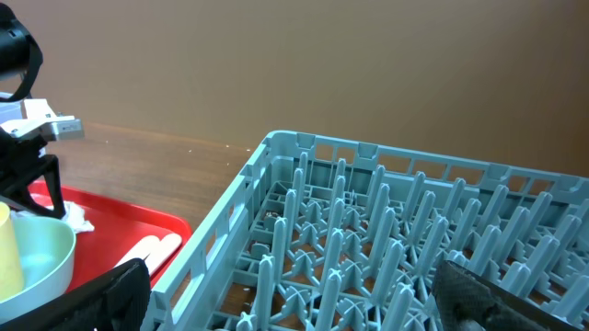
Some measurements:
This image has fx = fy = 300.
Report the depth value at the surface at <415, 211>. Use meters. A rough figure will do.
0.46 meters
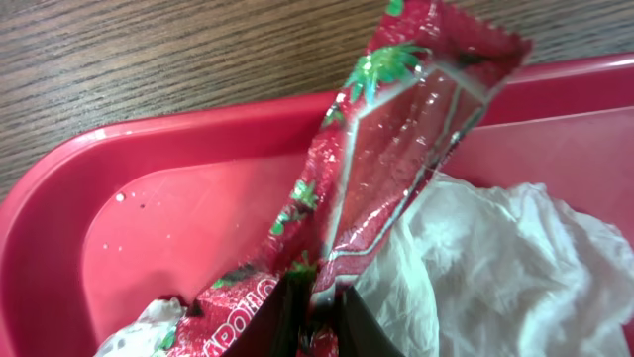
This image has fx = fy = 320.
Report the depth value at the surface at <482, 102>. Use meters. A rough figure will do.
0.08 meters
